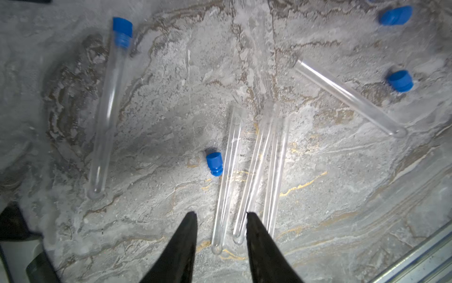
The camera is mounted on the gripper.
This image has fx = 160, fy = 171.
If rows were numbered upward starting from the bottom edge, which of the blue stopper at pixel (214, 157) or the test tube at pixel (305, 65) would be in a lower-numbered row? The blue stopper.
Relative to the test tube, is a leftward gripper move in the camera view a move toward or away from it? Away from.
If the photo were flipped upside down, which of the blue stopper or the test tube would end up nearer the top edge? The blue stopper.
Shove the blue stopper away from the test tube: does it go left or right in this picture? Left.
